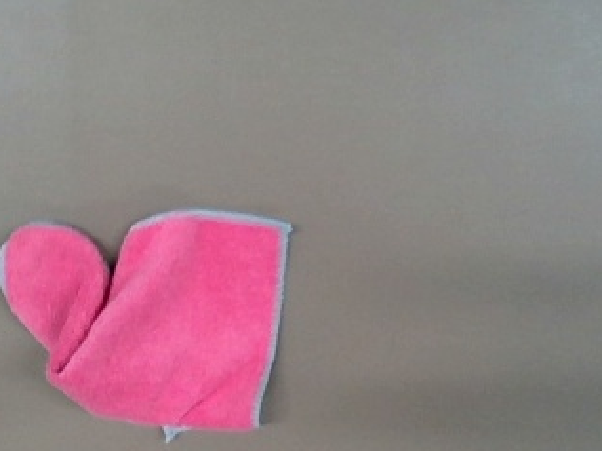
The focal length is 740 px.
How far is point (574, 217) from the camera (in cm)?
48.7
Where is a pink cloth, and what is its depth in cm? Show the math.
Location: (164, 341)
Endpoints: (8, 302), (275, 334)
Apparent size = √((275 - 8)² + (334 - 302)²) = 269 px
Physical size ≈ 18.1 cm
Distance = focal length · physical size / apparent size = 740 · 18.1 / 269 = 49.8 cm
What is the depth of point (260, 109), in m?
0.474
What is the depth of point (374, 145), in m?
0.478
